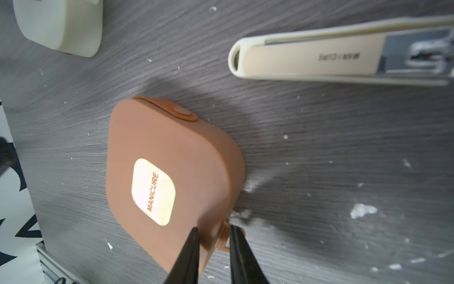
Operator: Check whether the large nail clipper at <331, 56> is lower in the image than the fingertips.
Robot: No.
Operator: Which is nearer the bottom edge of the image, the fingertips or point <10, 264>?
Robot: Point <10, 264>.
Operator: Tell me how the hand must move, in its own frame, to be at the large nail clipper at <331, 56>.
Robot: Right: 0.045 m, up: 0.088 m, forward: 0.011 m.
